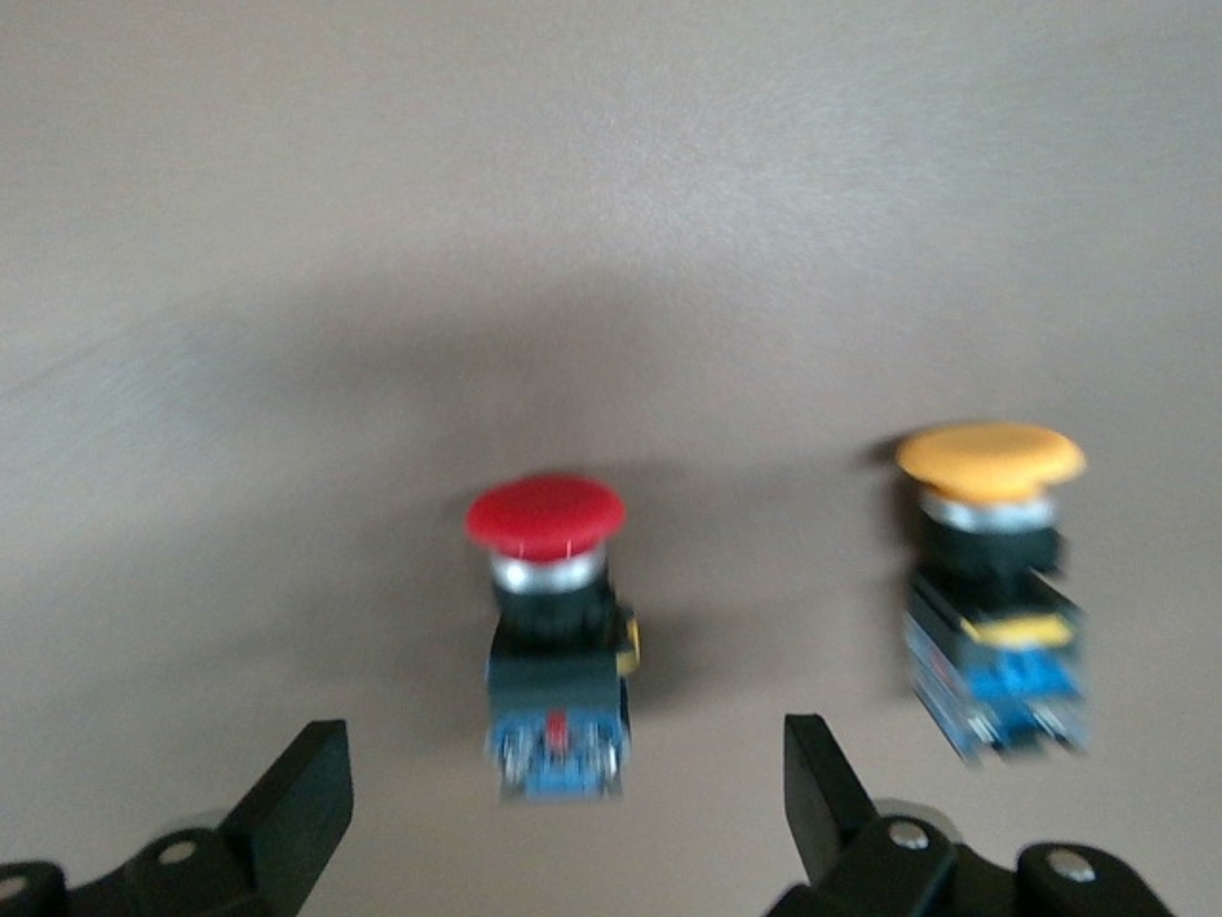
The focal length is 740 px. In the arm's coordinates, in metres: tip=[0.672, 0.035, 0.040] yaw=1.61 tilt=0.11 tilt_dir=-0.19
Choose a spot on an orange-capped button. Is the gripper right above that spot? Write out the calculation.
Orange-capped button: pixel (993, 574)
Where the gripper would land: (573, 682)
Offset right in the image: about 0.101 m
Offset up in the image: about 0.029 m
Image right, in the arm's axes = (cos(yaw), sin(yaw)) = (cos(1.61), sin(1.61)) = (-0.039, 0.999)
Image up, in the arm's axes = (-sin(yaw), cos(yaw)) = (-0.999, -0.039)
Move = offset right * image right + offset up * image up = 0.101 * (-0.039, 0.999) + 0.029 * (-0.999, -0.039) = (-0.033, 0.100) m
New position = tip + move = (0.672, 0.035) + (-0.033, 0.100) = (0.639, 0.135) m
Distance to move = sqrt((-0.033)^2 + 0.100^2) = 0.105 m
Lined up (within 0.02 m)? 0.105 >= 0.02, so no
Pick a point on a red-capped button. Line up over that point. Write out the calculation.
Red-capped button: pixel (548, 640)
Where the gripper would land: (573, 682)
Offset right in the image: about -0.006 m
Offset up in the image: about 0.010 m
Image right, in the arm's axes = (cos(yaw), sin(yaw)) = (cos(1.61), sin(1.61)) = (-0.039, 0.999)
Image up, in the arm's axes = (-sin(yaw), cos(yaw)) = (-0.999, -0.039)
Move = offset right * image right + offset up * image up = -0.006 * (-0.039, 0.999) + 0.010 * (-0.999, -0.039) = (-0.010, -0.006) m
New position = tip + move = (0.672, 0.035) + (-0.010, -0.006) = (0.662, 0.029) m
Distance to move = sqrt((-0.010)^2 + (-0.006)^2) = 0.012 m
Lined up to begin with (within 0.02 m)? 0.012 < 0.02, so yes
